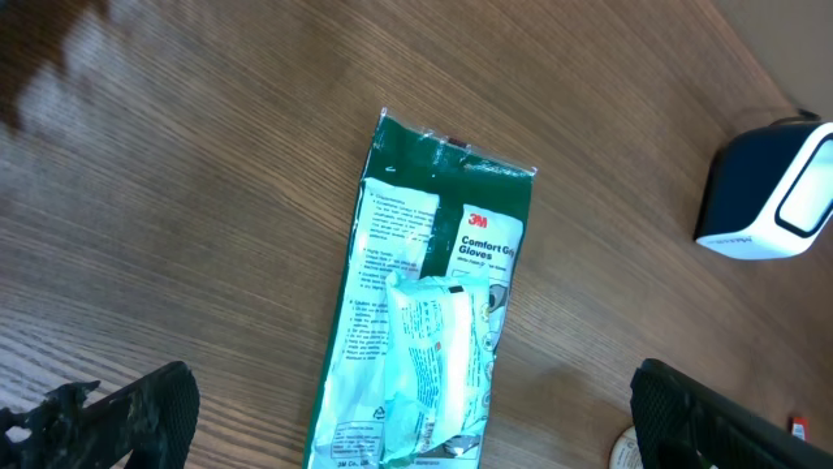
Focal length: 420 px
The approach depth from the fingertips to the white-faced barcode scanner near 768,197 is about 26.4 centimeters.
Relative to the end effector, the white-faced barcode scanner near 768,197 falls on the right.
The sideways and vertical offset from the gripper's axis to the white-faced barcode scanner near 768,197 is 30.0 centimeters right and 5.5 centimeters down.
